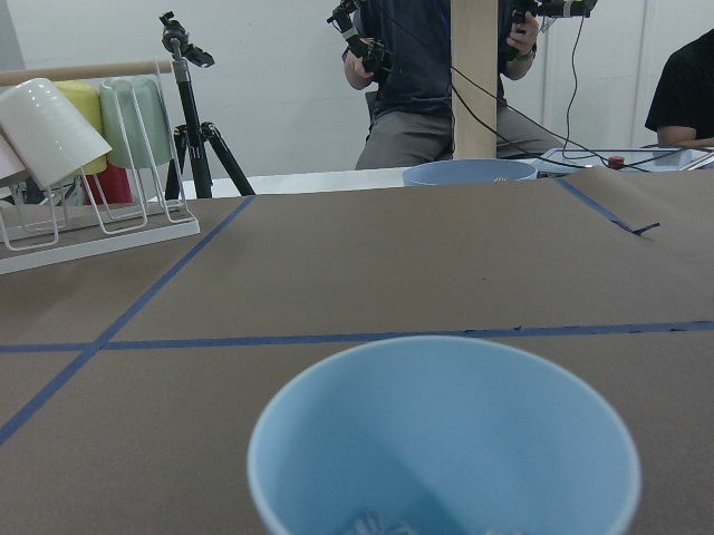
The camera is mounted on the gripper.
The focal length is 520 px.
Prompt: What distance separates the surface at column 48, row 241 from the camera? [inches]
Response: Approximately 20.9 in.

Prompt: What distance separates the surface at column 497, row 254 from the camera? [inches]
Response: Approximately 17.1 in.

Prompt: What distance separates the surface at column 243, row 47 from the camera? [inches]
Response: Approximately 92.6 in.

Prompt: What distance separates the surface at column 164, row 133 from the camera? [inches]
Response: Approximately 22.1 in.

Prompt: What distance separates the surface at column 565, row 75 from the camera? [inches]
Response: Approximately 92.8 in.

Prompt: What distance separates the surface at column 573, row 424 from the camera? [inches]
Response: Approximately 4.8 in.

